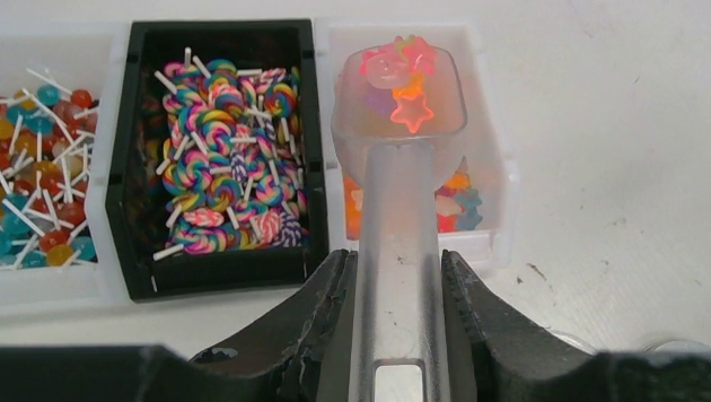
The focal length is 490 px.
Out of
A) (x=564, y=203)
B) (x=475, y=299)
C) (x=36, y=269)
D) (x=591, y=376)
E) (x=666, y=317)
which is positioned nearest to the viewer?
(x=591, y=376)

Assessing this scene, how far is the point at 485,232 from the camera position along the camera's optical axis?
1.043 ft

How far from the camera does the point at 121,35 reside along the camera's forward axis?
340 mm

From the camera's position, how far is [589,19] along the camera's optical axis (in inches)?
18.69

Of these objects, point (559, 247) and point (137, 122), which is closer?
point (137, 122)

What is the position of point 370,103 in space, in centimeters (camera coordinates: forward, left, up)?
(18.5, -0.6, 3.7)

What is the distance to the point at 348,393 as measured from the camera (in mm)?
107

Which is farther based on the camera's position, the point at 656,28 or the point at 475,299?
the point at 656,28

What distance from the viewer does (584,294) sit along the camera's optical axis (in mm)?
342

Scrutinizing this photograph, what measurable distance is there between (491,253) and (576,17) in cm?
30.3

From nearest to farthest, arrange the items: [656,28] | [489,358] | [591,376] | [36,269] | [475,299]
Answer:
[591,376] → [489,358] → [475,299] → [36,269] → [656,28]

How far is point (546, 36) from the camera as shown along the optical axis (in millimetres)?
461

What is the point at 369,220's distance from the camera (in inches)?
5.92

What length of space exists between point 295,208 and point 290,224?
1.5cm

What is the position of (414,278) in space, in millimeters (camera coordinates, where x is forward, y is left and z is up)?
(134, -17, -21)

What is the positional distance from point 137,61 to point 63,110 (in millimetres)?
85

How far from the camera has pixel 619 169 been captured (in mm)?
392

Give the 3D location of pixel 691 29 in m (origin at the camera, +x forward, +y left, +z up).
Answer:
(0.474, -0.351, 0.179)

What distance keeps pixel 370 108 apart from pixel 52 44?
0.28 meters

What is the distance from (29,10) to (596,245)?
0.52 meters

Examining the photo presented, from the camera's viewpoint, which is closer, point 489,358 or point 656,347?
point 489,358

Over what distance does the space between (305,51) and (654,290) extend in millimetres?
307

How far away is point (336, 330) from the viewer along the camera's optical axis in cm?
9.2
